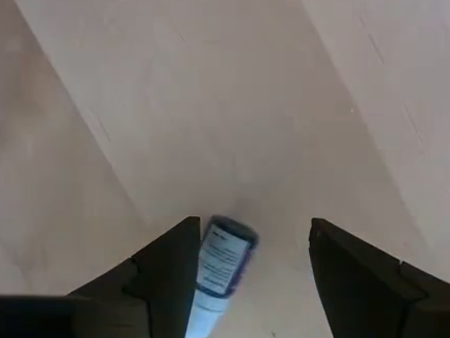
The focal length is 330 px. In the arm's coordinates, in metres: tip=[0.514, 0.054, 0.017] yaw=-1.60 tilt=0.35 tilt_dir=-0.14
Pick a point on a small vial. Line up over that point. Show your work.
Small vial: pixel (217, 265)
Spot straight below the gripper: (246, 222)
Error right in the image ≈ -0.011 m
Error up in the image ≈ -0.014 m
Image right, in the arm's axes = (cos(yaw), sin(yaw)) = (cos(-1.60), sin(-1.60)) = (-0.029, -1.000)
Image up, in the arm's axes = (-sin(yaw), cos(yaw)) = (1.000, -0.029)
Move = error right · image right + error up · image up = -0.011 · (-0.029, -1.000) + (-0.014) · (1.000, -0.029) = (-0.014, 0.011) m
Goal = tip + move = (0.514, 0.054) + (-0.014, 0.011) = (0.500, 0.065) m
Distance to move = √((-0.014)² + 0.011²) = 0.018 m
Lined up before the move (within 0.02 m)? 0.018 < 0.02, so yes
